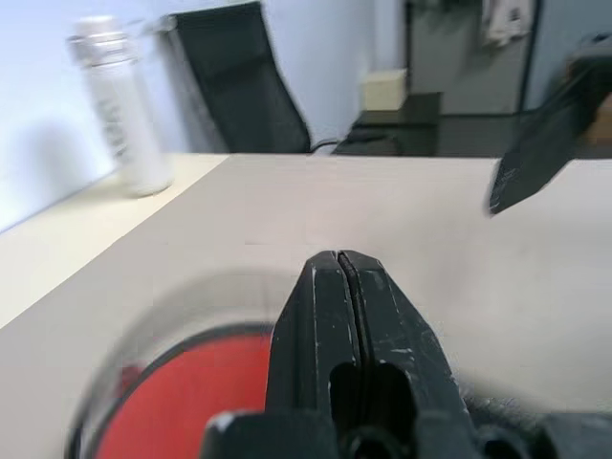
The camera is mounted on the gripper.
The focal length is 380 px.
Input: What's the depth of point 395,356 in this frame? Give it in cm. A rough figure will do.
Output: Somewhere near 6 centimeters.
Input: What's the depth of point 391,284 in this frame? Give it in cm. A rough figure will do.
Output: Somewhere near 8 centimeters.
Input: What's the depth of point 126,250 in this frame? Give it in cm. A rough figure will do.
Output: Somewhere near 47 centimeters.
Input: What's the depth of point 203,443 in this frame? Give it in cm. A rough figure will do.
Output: Somewhere near 5 centimeters.
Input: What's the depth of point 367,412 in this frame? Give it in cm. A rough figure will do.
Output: Somewhere near 6 centimeters.
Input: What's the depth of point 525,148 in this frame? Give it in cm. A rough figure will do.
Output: Somewhere near 18 centimeters.
